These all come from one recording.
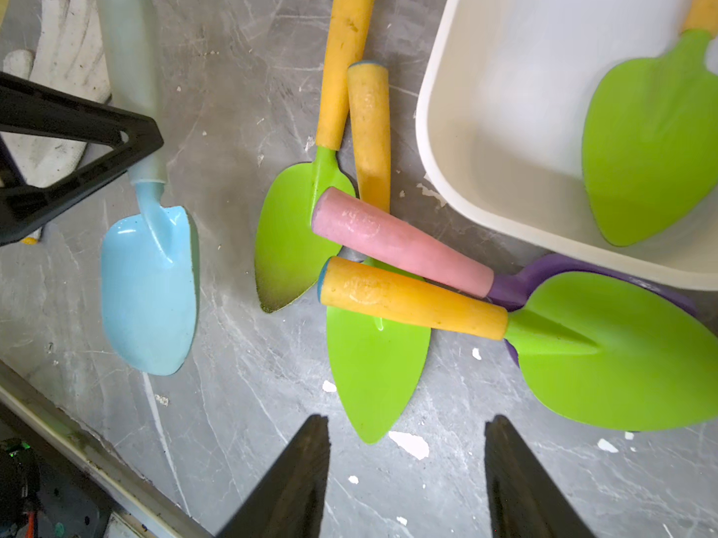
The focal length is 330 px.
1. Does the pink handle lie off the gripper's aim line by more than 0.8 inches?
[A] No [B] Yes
B
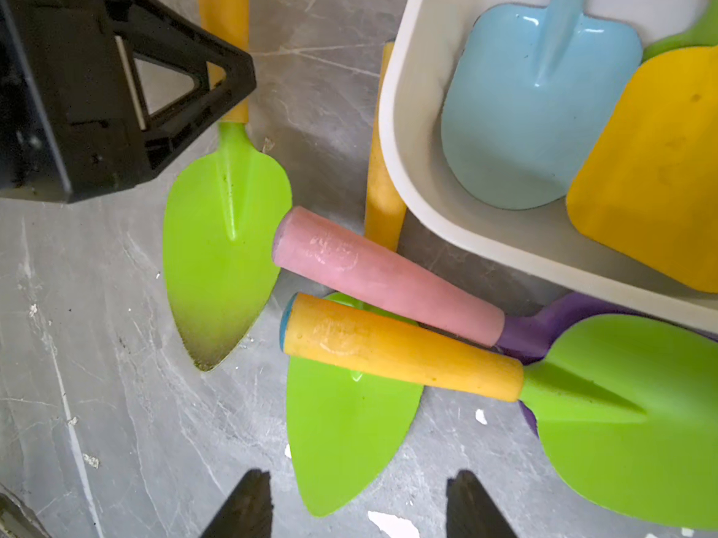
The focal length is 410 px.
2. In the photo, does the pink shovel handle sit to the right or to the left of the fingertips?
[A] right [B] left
B
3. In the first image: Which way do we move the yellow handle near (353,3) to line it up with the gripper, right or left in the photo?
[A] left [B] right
B
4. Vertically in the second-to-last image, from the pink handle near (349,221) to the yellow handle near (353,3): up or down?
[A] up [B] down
A
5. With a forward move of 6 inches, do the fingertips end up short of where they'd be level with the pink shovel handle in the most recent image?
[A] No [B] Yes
A
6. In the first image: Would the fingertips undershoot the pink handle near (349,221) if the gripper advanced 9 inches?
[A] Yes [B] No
B
